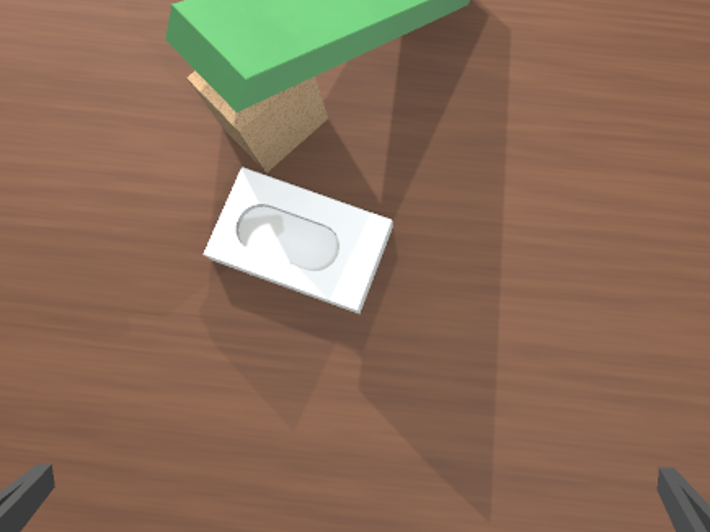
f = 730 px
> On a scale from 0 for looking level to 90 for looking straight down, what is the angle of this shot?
79 deg
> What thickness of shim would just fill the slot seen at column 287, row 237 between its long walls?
2.7 centimetres
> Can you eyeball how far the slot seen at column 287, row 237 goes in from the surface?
0.7 centimetres
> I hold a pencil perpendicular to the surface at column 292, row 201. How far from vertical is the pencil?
1 deg
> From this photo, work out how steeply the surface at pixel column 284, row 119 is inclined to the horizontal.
90 deg
